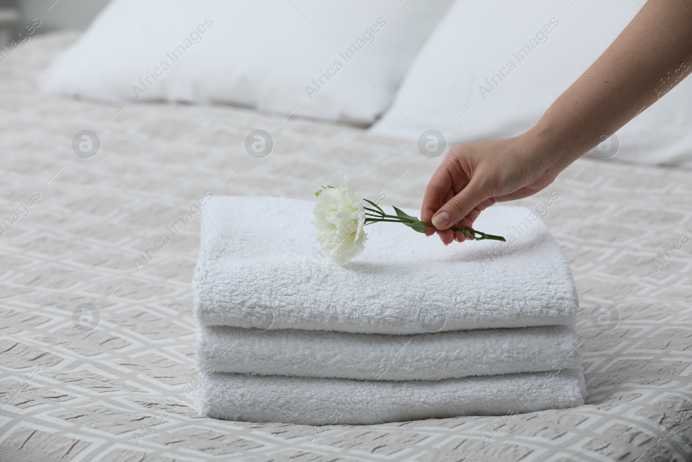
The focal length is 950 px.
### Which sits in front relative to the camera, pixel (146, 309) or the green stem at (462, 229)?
The green stem at (462, 229).

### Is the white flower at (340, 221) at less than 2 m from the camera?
Yes.

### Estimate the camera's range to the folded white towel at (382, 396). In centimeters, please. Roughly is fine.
Approx. 80 cm.

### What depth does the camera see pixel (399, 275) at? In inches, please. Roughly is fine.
Approx. 32 in.

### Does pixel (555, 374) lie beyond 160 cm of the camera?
No.

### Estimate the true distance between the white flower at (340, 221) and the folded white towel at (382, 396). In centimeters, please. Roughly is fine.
Approx. 15 cm.

